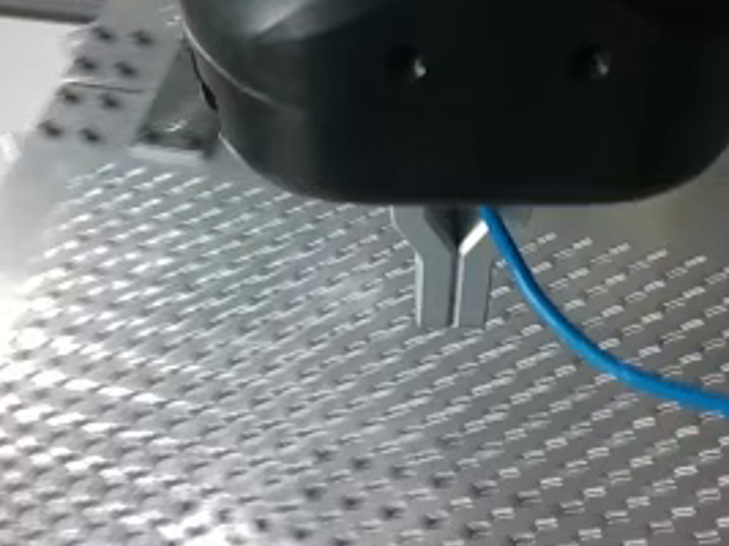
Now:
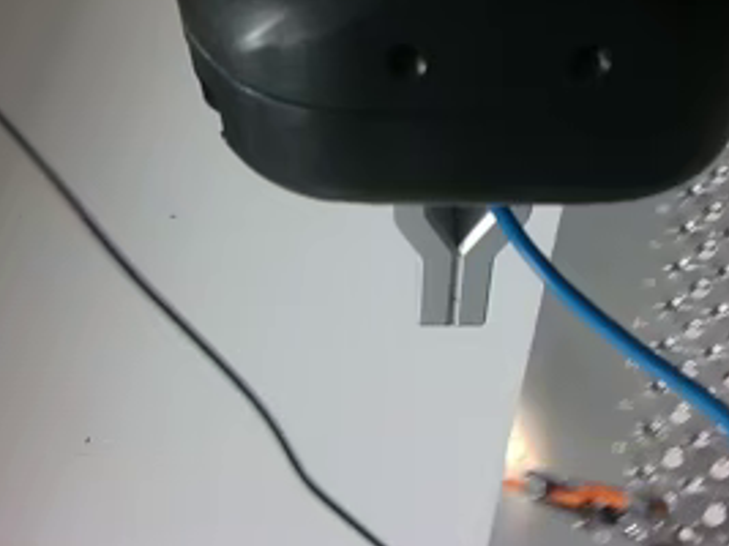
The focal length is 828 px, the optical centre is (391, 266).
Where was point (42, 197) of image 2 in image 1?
out of view
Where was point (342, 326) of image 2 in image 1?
out of view
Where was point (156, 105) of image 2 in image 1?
out of view
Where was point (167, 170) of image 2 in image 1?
out of view
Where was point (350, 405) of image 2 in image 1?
out of view
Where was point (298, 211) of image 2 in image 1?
out of view
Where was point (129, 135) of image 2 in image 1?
out of view
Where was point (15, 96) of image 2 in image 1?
out of view
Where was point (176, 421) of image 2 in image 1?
out of view
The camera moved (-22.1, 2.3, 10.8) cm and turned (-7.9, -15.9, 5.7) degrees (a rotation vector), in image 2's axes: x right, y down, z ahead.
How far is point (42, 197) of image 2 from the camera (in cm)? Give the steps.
Match in image 1: out of view, so can't triangulate
Estimated depth: about 59.7 cm
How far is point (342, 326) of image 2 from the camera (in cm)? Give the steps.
Match in image 1: out of view, so can't triangulate
Estimated depth: about 45.5 cm
